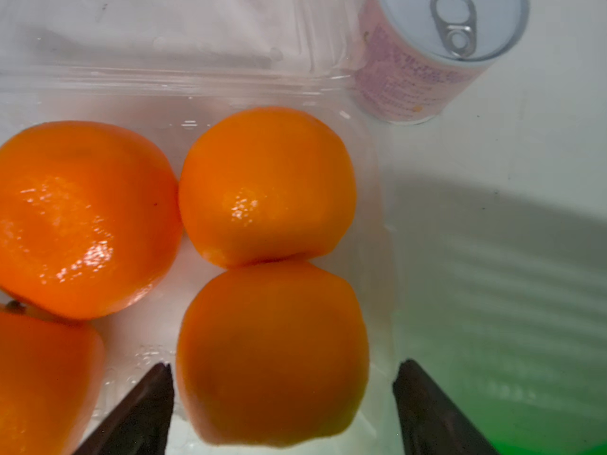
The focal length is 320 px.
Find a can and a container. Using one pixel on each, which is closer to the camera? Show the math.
Can: at (444, 13), depth ~ 14.8 cm
Container: at (150, 25), depth ~ 19.9 cm
Comparison: 14.8 < 19.9
Answer: can
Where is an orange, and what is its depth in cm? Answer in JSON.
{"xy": [75, 220], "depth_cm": 10.9}
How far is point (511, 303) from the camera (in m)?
0.182
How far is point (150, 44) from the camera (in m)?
0.196
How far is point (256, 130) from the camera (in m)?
0.115
